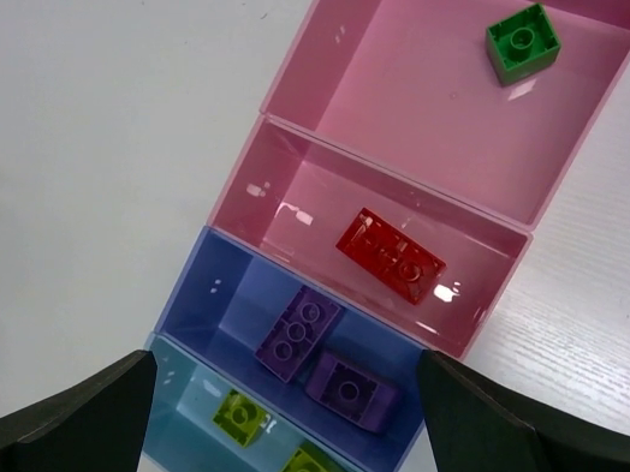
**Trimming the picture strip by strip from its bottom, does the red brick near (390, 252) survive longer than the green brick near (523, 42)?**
no

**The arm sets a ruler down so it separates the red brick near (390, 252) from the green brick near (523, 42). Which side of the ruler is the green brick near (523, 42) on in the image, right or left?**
right

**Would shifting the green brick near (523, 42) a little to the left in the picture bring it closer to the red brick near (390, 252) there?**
yes

